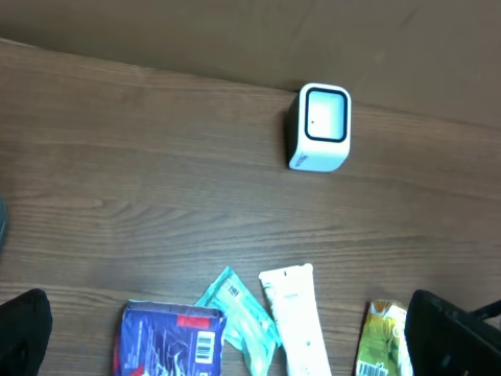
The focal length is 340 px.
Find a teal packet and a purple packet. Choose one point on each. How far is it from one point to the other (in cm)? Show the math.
Teal packet: pixel (253, 334), depth: about 43.3 cm
Purple packet: pixel (169, 344), depth: about 37.8 cm
Offset in the image plane: about 9.9 cm
Depth offset = 43.3 - 37.8 = 5.5 cm
Total distance = sqrt(offset in the image plane^2 + depth offset^2) = sqrt(9.9^2 + 5.5^2) = 11.3 cm
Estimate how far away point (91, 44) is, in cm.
57.0
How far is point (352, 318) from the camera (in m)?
0.499
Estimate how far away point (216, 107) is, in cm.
59.1
